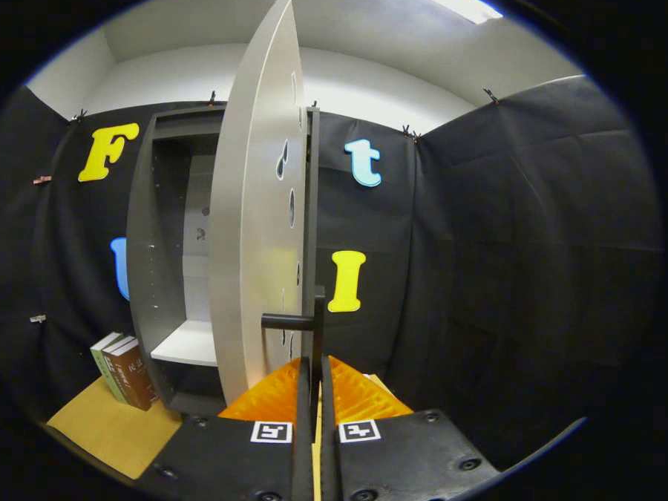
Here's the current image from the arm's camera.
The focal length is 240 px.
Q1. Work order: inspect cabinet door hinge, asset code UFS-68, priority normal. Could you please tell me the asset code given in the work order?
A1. The asset code given in the work order is UFS-68.

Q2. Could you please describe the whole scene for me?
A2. A tall grey cabinet stands with its door open, showing a white shelf inside, and a gripper with orange fingers is at the black handle. Black cloth covers the walls behind it, decorated with yellow and blue letters. A few books stand to the left of the cabinet on a tan surface.

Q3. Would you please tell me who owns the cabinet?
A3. I'm sorry, but the photo doesn't show who owns the cabinet.

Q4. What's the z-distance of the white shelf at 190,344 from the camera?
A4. Depth: 49.1 cm.

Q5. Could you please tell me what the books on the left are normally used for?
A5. Reading.

